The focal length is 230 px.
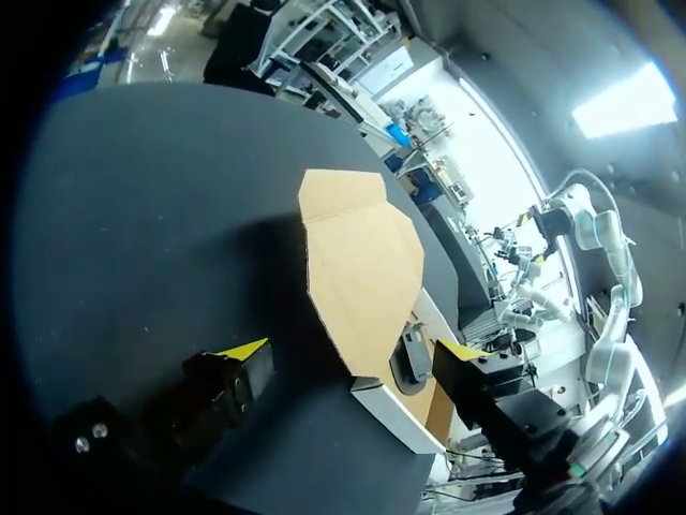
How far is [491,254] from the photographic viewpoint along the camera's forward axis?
3779 mm

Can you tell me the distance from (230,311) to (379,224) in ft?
0.594

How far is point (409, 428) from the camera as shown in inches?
7.18

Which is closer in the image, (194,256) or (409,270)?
(194,256)

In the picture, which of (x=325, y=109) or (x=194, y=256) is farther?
(x=325, y=109)

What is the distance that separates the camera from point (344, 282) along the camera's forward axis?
0.164 metres

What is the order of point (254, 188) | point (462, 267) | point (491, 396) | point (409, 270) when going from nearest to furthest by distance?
1. point (491, 396)
2. point (254, 188)
3. point (409, 270)
4. point (462, 267)

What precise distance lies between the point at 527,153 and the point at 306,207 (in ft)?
15.771

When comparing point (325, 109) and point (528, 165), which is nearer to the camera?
point (325, 109)

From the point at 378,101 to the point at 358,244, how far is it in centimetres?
467.2

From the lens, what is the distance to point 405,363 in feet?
0.900

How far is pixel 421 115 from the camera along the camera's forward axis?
3.805m

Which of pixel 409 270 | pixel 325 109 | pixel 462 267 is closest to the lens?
pixel 409 270

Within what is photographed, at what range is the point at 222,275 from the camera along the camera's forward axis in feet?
0.519

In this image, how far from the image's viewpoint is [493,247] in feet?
12.188

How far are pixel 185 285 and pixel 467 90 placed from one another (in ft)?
16.932

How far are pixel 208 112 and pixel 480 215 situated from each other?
4745 mm

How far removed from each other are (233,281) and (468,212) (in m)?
4.737

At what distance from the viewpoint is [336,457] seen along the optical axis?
14.1 cm

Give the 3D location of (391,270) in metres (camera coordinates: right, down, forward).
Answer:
(0.042, 0.006, 0.245)

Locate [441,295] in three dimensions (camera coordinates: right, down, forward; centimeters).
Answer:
(21.0, 7.2, 50.8)

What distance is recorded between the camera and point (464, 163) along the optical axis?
12.445 ft

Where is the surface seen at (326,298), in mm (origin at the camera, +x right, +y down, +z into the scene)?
(-17, 21, 141)
